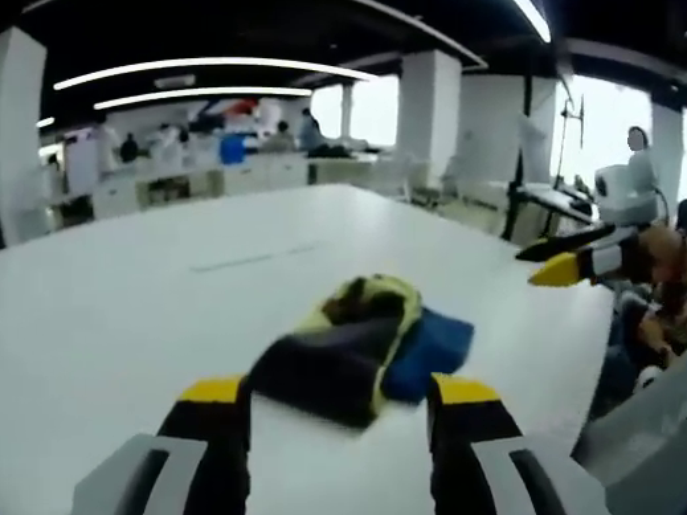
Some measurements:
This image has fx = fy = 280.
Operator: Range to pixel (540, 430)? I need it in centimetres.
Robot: 19.2
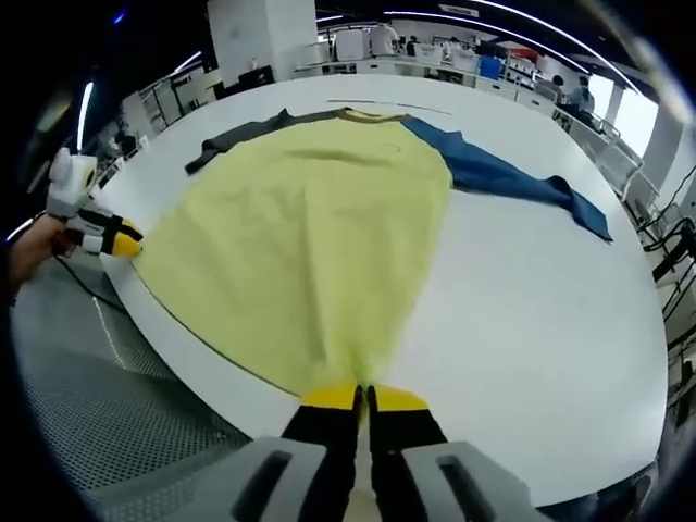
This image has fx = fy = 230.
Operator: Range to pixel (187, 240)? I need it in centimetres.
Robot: 19.4
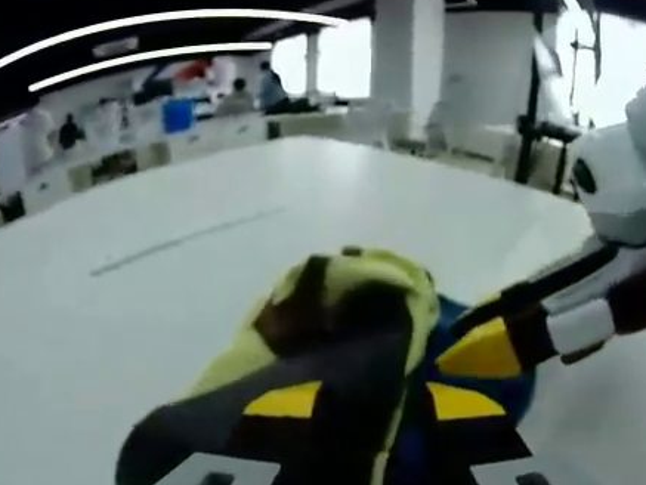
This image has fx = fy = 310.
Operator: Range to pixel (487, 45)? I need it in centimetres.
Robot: 352.1
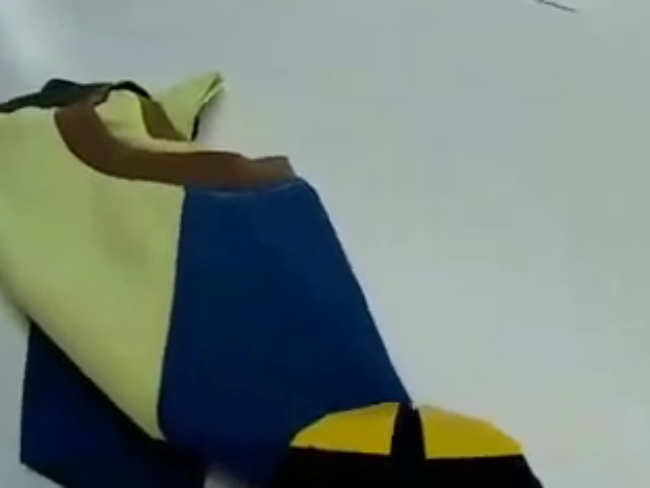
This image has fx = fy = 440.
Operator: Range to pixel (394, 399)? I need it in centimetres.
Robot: 11.5
